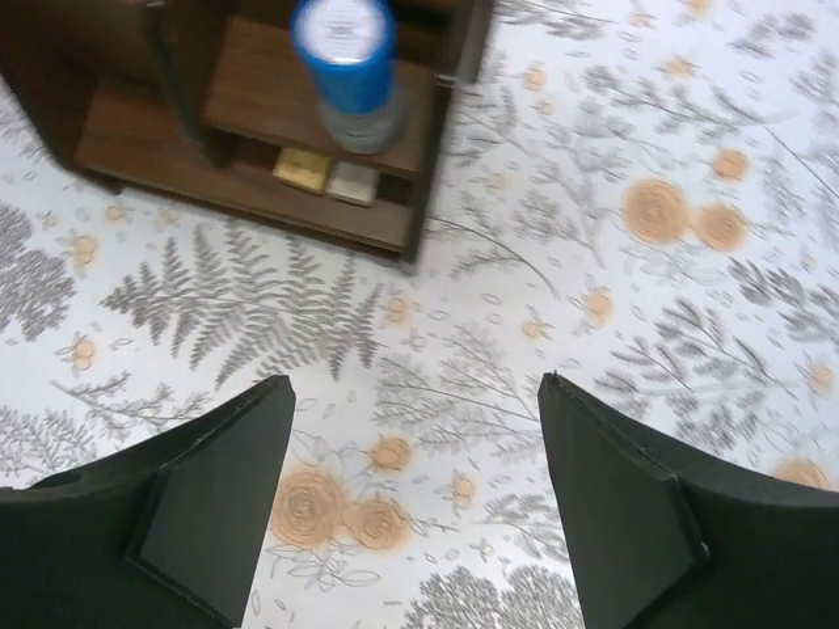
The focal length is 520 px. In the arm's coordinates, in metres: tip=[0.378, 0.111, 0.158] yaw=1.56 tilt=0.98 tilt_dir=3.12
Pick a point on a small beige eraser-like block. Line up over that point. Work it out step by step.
Small beige eraser-like block: pixel (354, 182)
Going straight down, the gripper lands at: (414, 380)
Offset right in the picture ≈ -0.028 m
Offset up in the picture ≈ 0.093 m
Picture right, in the arm's axes = (cos(yaw), sin(yaw)) = (cos(1.56), sin(1.56)) = (0.011, 1.000)
Picture up, in the arm's axes = (-sin(yaw), cos(yaw)) = (-1.000, 0.011)
Move = offset right · picture right + offset up · picture up = -0.028 · (0.011, 1.000) + 0.093 · (-1.000, 0.011) = (-0.093, -0.027) m
Target = tip + move = (0.378, 0.111) + (-0.093, -0.027) = (0.285, 0.084) m
Length of the move = √((-0.093)² + (-0.027)²) = 0.097 m
Lined up already (within 0.02 m)? 0.097 ≥ 0.02, so no
